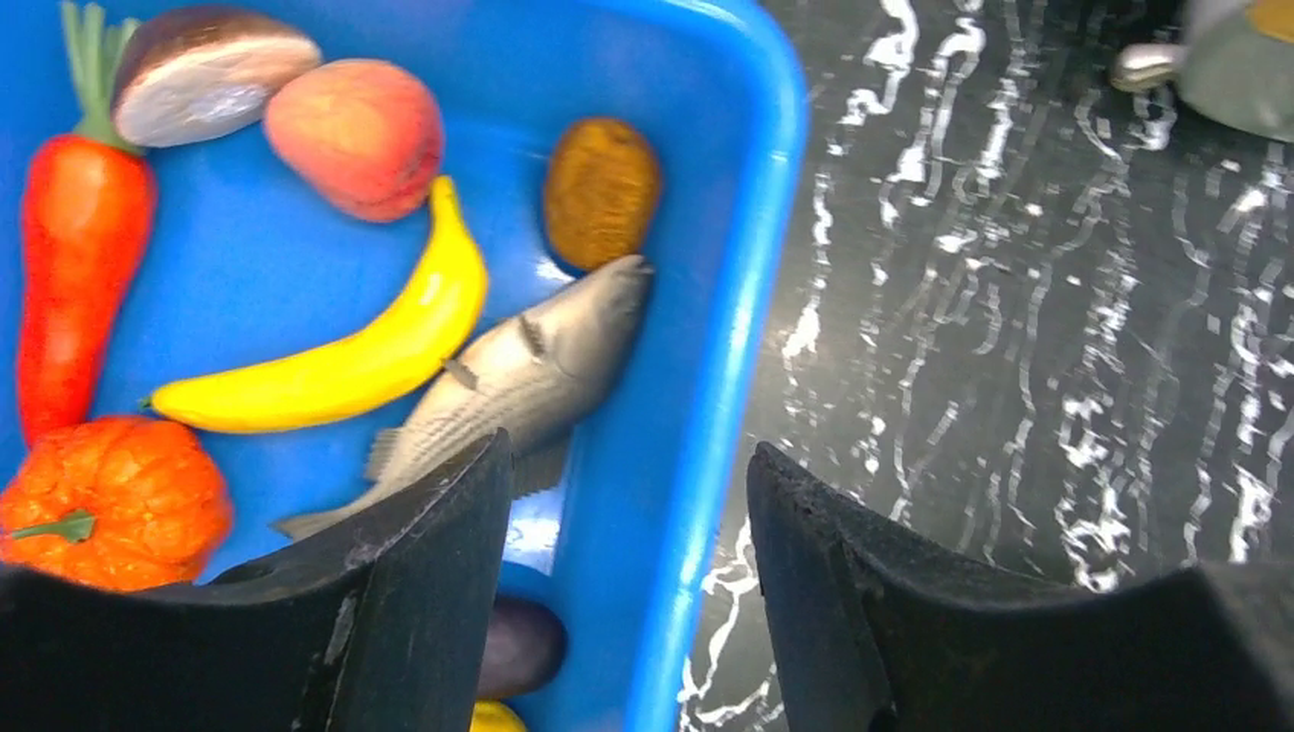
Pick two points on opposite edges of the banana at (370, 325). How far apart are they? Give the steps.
Physical size ≈ 13.5 cm
Edge pixels: (229, 432), (476, 246)
Size in the image = √((476 - 229)² + (432 - 246)²) = 309 px
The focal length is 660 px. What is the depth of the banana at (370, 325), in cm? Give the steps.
Depth = focal length × physical size / size in the image = 660 × 13.5 / 309 = 28.8 cm
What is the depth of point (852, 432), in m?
0.361
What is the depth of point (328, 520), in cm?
30.6
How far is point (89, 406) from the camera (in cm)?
28.7
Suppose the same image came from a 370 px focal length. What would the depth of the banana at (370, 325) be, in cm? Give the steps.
Depth = focal length × physical size / size in the image = 370 × 13.5 / 309 = 16.2 cm
